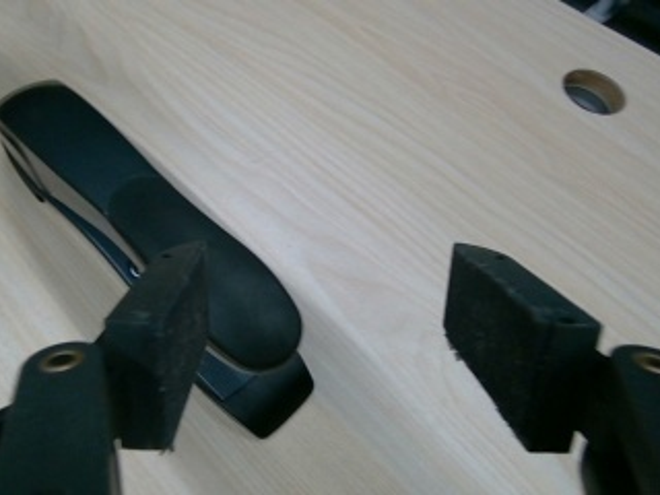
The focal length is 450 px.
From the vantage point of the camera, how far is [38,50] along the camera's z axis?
1.025ft

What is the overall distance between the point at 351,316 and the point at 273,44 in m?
0.225

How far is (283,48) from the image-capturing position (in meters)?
0.344

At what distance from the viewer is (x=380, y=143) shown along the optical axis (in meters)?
0.314

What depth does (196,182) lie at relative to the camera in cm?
27.9

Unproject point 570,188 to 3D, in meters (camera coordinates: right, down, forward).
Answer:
(0.161, -0.040, 0.318)

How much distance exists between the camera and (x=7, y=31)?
0.317 meters

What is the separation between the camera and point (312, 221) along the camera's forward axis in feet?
0.911

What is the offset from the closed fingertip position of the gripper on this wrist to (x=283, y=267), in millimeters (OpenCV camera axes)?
(-26, 3, 148)

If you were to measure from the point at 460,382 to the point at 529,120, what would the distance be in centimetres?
20.6

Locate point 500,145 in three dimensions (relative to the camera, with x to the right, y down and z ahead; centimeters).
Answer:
(11.9, -7.2, 32.7)

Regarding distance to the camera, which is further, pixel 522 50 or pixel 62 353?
pixel 522 50

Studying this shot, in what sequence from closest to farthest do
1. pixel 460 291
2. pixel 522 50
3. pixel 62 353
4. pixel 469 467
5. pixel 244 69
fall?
pixel 62 353 < pixel 460 291 < pixel 469 467 < pixel 244 69 < pixel 522 50

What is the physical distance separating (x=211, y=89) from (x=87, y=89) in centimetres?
8.7

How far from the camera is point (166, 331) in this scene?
69 mm

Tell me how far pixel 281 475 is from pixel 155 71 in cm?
28.1

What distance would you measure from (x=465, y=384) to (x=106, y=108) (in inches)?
11.30

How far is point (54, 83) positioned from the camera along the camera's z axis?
0.706 ft

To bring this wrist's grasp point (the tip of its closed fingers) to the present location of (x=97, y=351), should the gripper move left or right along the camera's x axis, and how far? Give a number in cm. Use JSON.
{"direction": "left", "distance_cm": 3.4}

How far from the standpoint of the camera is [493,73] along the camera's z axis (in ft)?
1.188

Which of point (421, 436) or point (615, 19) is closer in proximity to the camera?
point (421, 436)

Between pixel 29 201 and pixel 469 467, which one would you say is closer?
pixel 469 467

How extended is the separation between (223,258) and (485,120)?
0.830ft

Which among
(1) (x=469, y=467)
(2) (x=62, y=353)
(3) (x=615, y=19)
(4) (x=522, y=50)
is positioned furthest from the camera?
(3) (x=615, y=19)

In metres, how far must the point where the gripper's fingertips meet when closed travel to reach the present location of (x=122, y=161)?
0.118

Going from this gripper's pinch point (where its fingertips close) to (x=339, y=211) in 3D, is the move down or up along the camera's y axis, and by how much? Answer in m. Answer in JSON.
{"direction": "up", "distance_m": 0.031}

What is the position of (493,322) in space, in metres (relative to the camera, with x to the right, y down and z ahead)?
(0.030, 0.014, 0.085)
